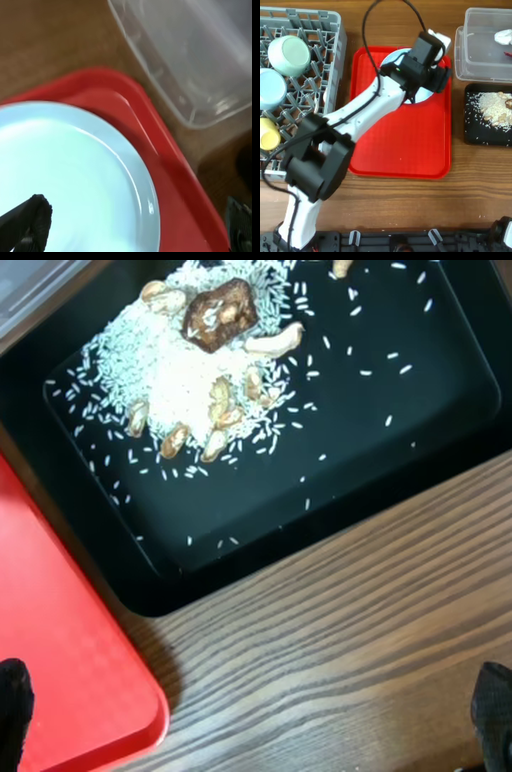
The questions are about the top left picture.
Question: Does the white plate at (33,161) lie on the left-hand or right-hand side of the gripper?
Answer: Left

